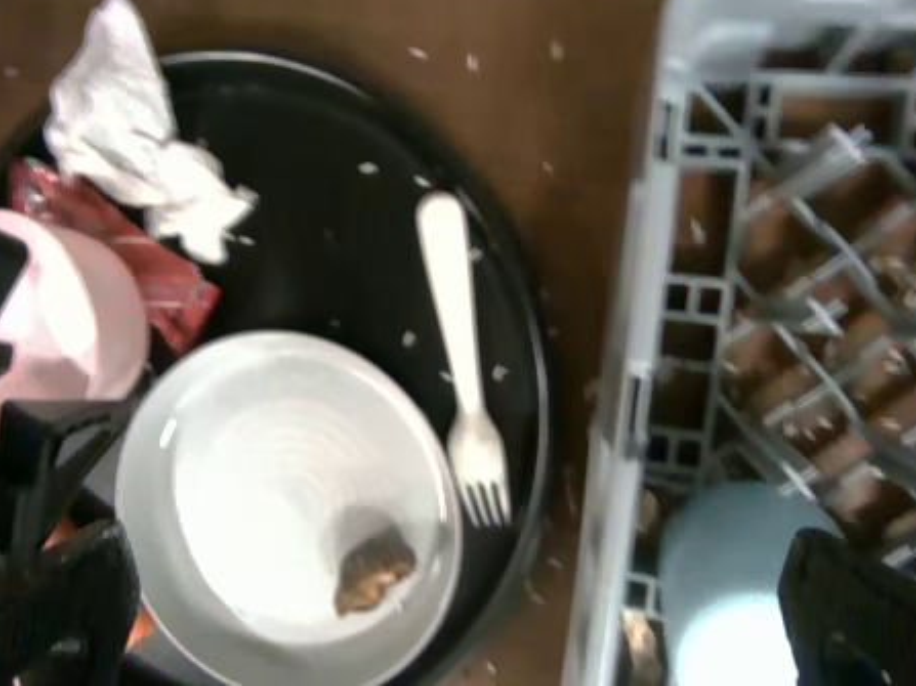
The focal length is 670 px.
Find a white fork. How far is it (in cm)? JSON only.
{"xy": [476, 447], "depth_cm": 31.1}
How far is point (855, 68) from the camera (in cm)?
27.2
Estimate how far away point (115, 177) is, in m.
0.34
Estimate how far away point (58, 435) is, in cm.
23.4
